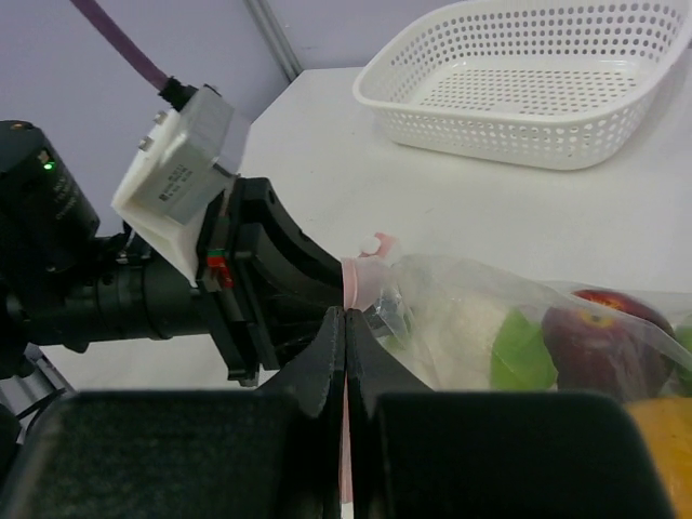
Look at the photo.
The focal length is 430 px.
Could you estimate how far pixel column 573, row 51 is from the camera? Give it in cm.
54.1 cm or so.
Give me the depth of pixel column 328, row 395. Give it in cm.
That's 7.5 cm.
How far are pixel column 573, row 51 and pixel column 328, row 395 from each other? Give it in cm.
roughly 62.5 cm
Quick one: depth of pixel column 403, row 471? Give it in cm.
About 3.1 cm from the camera.
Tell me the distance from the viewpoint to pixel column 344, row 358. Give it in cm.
9.9 cm or so.
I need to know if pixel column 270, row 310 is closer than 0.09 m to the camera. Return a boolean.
False
